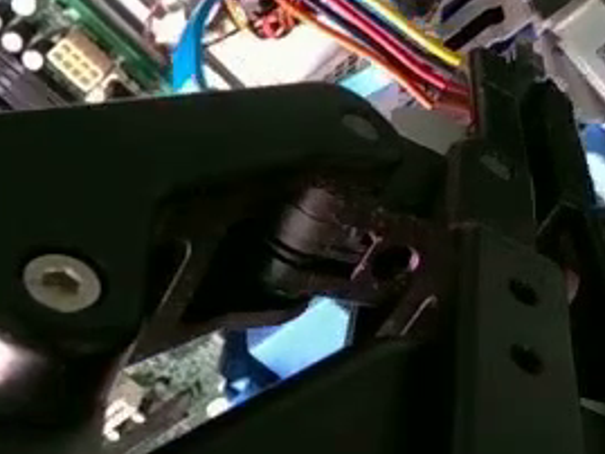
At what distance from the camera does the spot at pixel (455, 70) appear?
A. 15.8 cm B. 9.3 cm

A

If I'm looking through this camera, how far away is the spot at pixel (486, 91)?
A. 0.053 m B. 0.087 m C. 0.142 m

C

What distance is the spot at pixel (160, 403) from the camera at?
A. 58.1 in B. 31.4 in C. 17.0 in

C

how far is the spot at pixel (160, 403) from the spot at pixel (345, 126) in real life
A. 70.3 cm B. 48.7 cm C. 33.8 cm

C

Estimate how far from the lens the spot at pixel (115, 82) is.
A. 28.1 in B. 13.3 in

B

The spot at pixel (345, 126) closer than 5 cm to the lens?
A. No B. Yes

A

